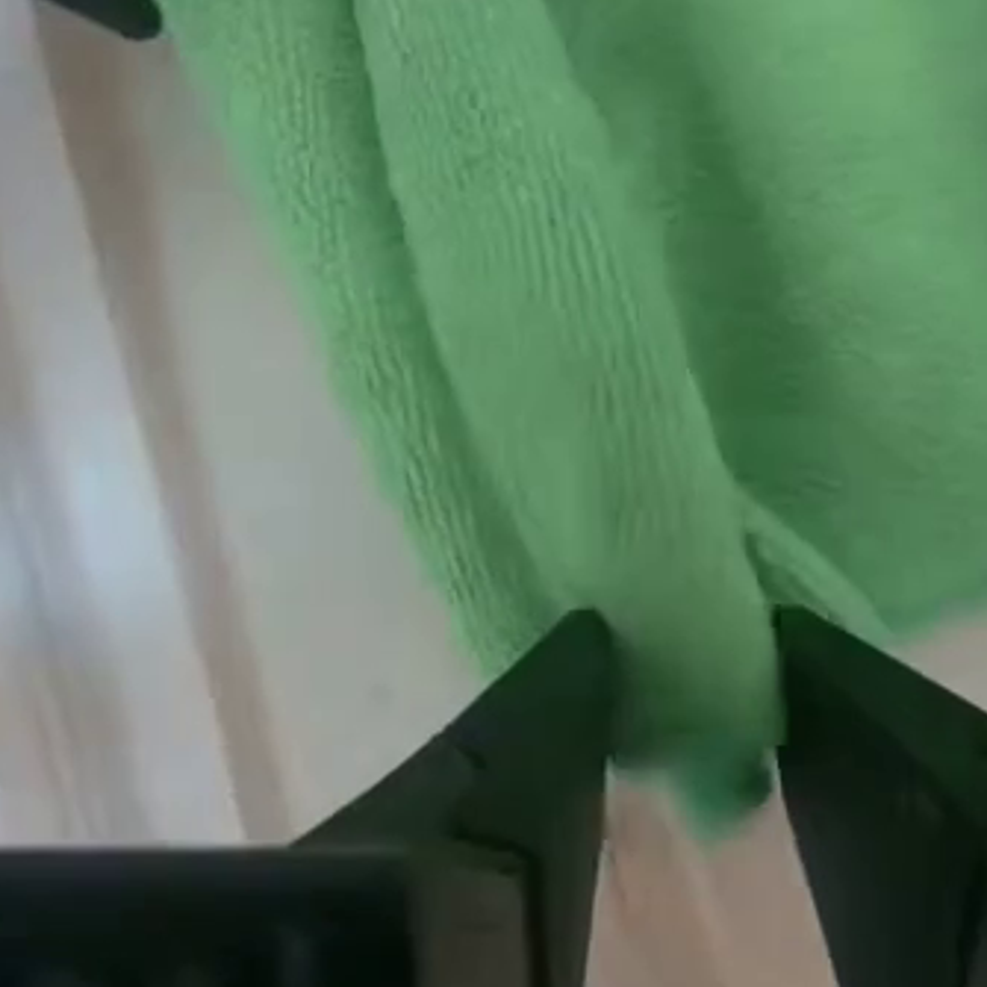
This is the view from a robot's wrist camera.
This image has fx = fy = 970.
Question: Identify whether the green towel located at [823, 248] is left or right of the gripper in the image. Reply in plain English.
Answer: I'm going with right.

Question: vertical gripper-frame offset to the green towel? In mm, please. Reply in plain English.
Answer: Nudge it 40 millimetres up.

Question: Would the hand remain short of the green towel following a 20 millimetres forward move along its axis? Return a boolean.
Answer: True

